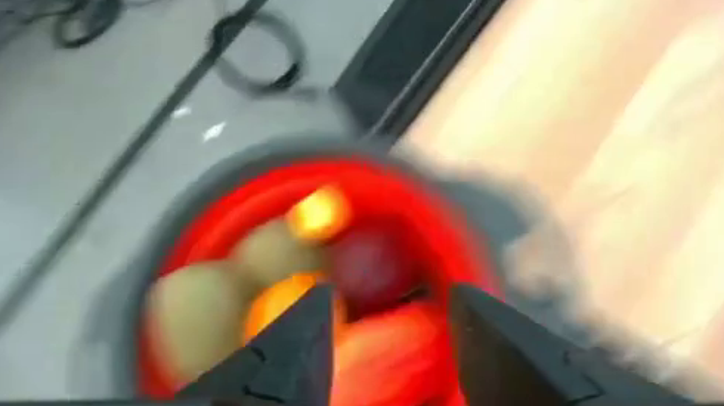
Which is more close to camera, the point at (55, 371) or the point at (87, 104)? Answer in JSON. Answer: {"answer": "point at (55, 371)"}
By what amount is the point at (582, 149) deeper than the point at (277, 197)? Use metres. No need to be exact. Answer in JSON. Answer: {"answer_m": 0.17}
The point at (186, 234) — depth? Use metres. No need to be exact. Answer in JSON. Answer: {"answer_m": 0.26}
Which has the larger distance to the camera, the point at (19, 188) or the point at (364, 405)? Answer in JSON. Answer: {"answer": "point at (19, 188)"}
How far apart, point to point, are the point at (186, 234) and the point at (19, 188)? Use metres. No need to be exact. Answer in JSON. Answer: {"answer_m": 1.95}
